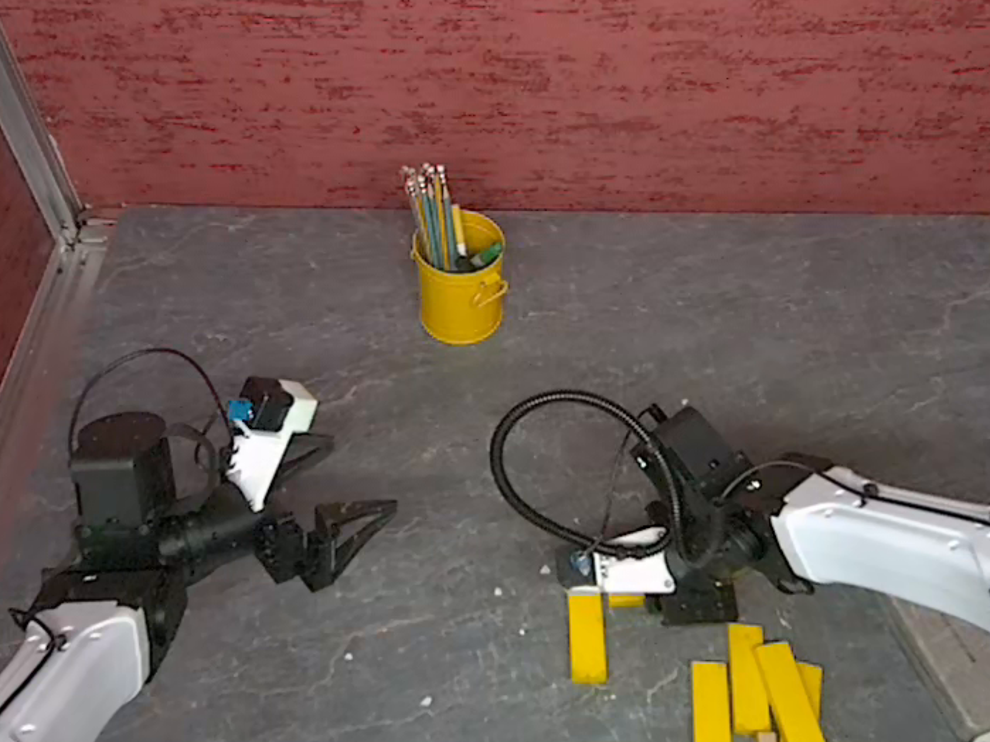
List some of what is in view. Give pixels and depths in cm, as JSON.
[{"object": "bundle of coloured pencils", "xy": [441, 245], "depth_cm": 105.9}, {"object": "yellow metal pencil bucket", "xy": [452, 307], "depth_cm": 108.2}]
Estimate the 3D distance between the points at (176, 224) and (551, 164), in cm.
45.6
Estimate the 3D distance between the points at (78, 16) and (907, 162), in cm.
93.1
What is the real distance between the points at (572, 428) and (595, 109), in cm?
36.1
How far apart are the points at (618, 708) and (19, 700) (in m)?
0.510
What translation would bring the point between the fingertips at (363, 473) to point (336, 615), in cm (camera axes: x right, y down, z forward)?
-3.7, 14.1, 8.6
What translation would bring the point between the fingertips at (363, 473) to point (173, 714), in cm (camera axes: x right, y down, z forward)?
-16.6, 20.9, 3.4
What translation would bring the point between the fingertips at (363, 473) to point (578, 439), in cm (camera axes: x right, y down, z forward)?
18.9, -0.2, 20.9
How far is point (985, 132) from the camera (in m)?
1.174
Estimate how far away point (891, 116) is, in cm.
115.1
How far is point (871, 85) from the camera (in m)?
1.119
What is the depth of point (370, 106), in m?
1.147
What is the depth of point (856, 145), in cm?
118.4
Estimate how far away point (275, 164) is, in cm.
122.0
